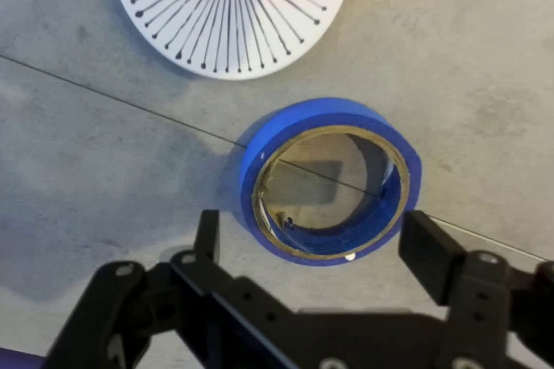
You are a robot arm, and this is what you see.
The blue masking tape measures 9.3 centimetres across.
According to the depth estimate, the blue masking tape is 22.9 centimetres from the camera.
